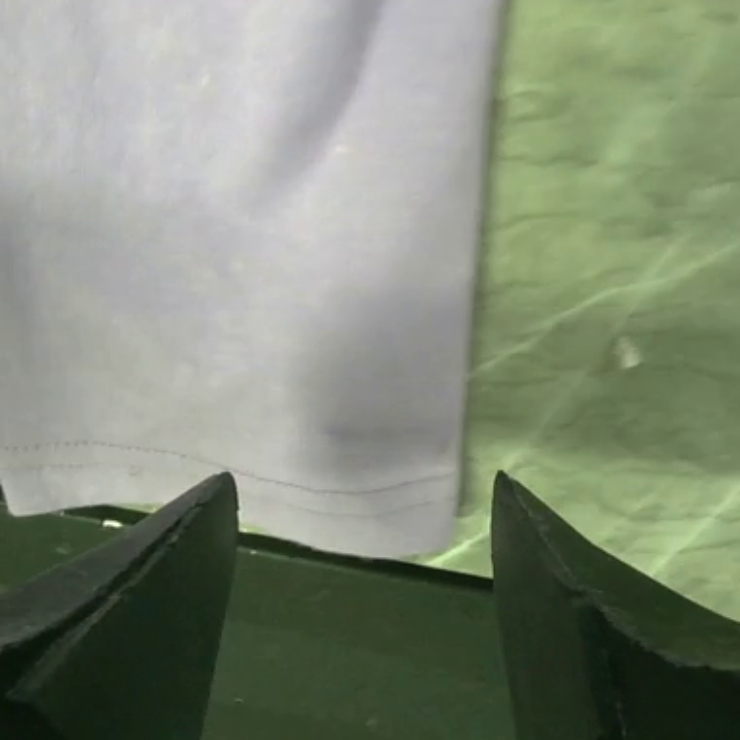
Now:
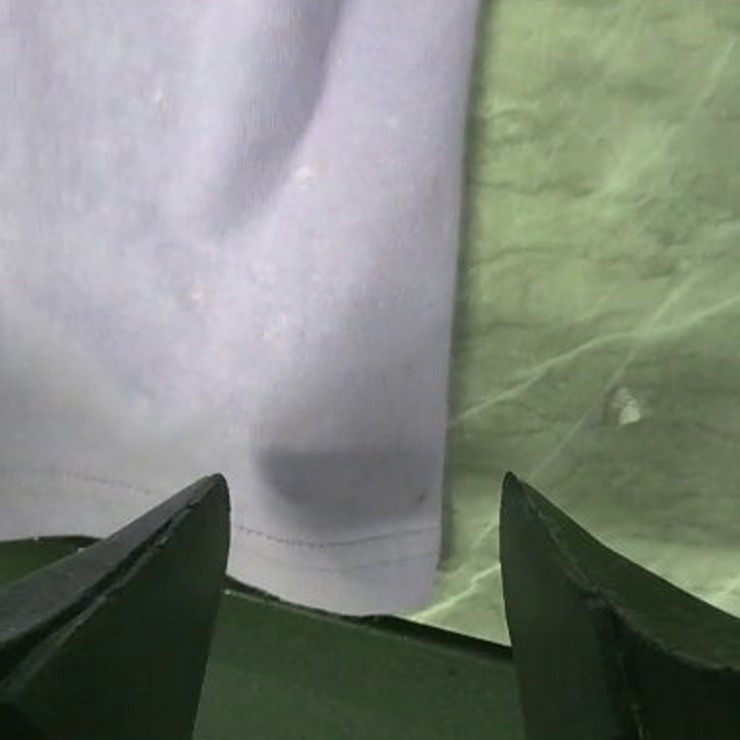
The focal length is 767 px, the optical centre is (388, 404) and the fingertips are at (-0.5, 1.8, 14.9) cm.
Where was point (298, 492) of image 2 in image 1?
[332, 445]
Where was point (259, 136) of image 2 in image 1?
[300, 117]
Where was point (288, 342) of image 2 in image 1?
[326, 305]
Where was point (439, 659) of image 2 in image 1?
[454, 601]
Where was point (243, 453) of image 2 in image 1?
[282, 411]
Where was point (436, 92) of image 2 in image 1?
[464, 75]
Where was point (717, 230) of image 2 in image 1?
[705, 193]
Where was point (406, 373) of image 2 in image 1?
[432, 332]
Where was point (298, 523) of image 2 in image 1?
[332, 474]
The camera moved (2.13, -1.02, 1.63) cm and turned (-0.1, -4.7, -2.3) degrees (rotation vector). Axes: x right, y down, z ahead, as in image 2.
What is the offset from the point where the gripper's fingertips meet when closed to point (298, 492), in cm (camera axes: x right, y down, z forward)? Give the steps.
Match in image 1: (332, 445)
Lens distortion: small
Without the rotation = (332, 445) rotated by (0.1, 4.7, 2.3) degrees = (393, 443)
Parallax in x = 393 - 298 = 95 px
Pixels from centre = 393 - 388 = 5 px
Depth = (focal length * move right - pixels from centre * move ahead) / parallax = (767 * 2.13 - 5 * 1.63) / 95 = (1633.71 - 8.15) / 95 = 1625.56 / 95 = 17.1 cm
Right of the camera = (x - centre x) * depth / focal length = (298 - 388) * 17.1 / 767 = -2.0 cm
Down from the camera = (y - centre y) * depth / focal length = (492 - 404) * 17.1 / 767 = 2.0 cm
From the fingertips = (right, down, depth) - fingertips = (-2.0, 2.0, 17.1) - (-0.5, 1.8, 14.9) = (-1.5, 0.2, 2.2) cm
Would the fingertips close on that exact spot? maybe
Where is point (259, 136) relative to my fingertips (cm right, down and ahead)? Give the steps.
Match in image 1: (300, 117)
Lens distortion: small
Without the rotation = (300, 117) rotated by (0.1, 4.7, 2.3) degrees = (375, 115)
Parallax in x = 375 - 259 = 116 px
Pixels from centre = 375 - 388 = -13 px
Depth = (focal length * move right - pixels from centre * move ahead) / parallax = (767 * 2.13 - (-13) * 1.63) / 116 = (1633.71 - (-21.19)) / 116 = 1654.9 / 116 = 14.3 cm
Right of the camera = (x - centre x) * depth / focal length = (259 - 388) * 14.3 / 767 = -2.4 cm
Down from the camera = (y - centre y) * depth / focal length = (136 - 404) * 14.3 / 767 = -5.0 cm
From the fingertips = (right, down, depth) - fingertips = (-2.4, -5.0, 14.3) - (-0.5, 1.8, 14.9) = (-1.9, -6.8, -0.6) cm
Would the fingertips close on that exact spot? no
